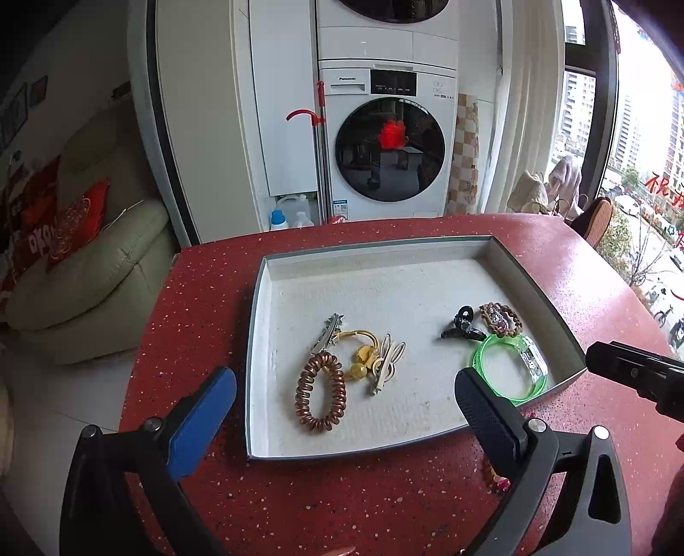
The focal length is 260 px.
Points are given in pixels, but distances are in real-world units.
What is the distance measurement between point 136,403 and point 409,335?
28.3 centimetres

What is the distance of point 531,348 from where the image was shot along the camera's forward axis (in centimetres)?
19.6

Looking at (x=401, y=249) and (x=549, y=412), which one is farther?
(x=401, y=249)

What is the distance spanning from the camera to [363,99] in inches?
33.27

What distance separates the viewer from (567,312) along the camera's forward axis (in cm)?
24.7

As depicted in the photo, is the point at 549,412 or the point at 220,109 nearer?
the point at 549,412

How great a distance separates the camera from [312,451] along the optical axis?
0.17 meters

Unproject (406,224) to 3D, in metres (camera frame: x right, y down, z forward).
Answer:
(0.096, -0.107, 0.397)

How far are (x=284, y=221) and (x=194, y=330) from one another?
91.0 centimetres

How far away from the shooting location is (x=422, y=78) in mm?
783

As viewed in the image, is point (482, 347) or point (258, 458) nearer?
point (258, 458)

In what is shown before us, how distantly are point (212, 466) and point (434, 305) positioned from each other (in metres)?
0.26

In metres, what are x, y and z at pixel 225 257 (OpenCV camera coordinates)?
(-0.171, -0.050, 0.350)

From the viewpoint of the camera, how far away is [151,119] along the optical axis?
1.788 feet

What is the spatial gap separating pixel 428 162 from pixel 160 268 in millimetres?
1191

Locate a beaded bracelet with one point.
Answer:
[499, 317]

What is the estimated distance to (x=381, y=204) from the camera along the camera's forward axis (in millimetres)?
1193

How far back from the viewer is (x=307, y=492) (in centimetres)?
14.4

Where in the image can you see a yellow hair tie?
[363, 359]

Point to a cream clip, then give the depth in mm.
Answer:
[387,361], 217 mm

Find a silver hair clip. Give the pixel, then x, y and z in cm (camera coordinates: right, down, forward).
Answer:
(328, 337), at (-1.5, 3.9, 22.8)

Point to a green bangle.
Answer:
(509, 367)

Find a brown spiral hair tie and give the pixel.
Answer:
(320,393)
